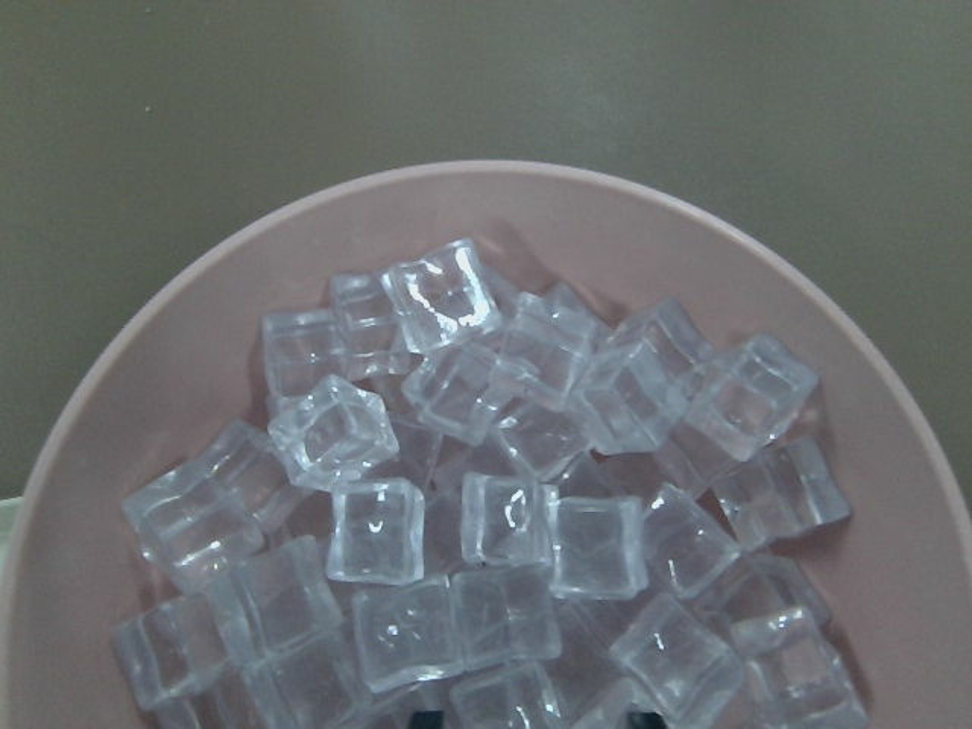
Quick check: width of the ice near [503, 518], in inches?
It's about 0.8 inches across.
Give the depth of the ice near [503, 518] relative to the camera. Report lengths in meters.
The ice near [503, 518] sits about 0.181 meters away.
